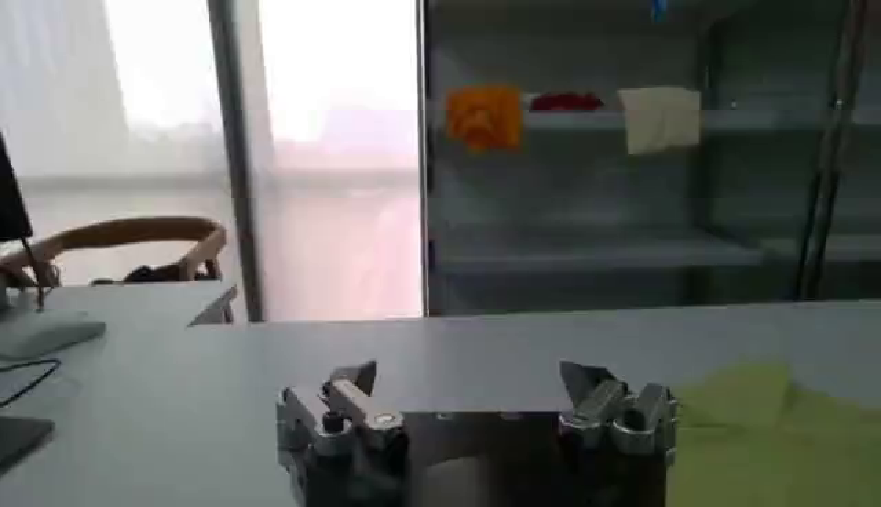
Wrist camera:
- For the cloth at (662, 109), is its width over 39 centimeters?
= nope
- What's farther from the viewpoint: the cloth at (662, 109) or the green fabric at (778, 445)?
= cloth
